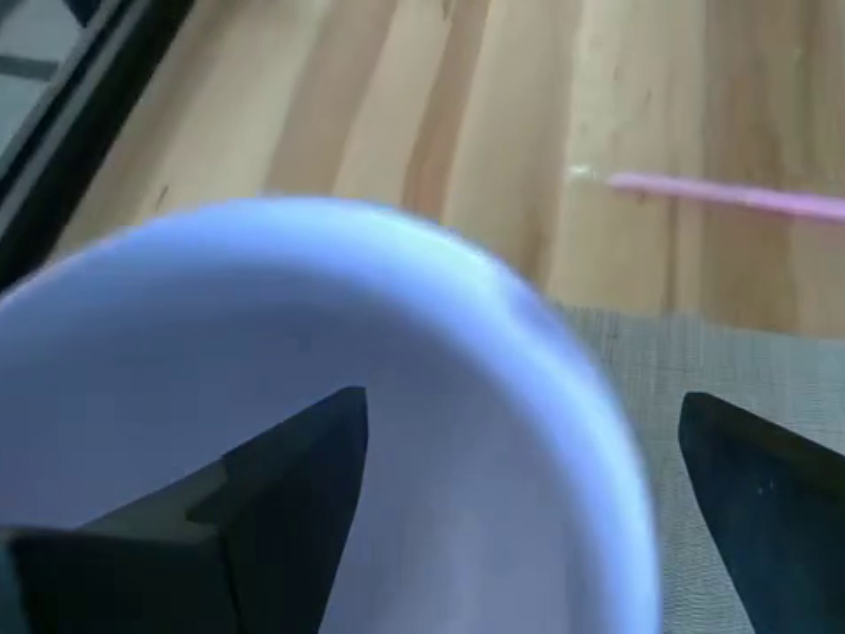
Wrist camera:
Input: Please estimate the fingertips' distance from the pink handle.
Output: Around 17.2 cm to the pink handle.
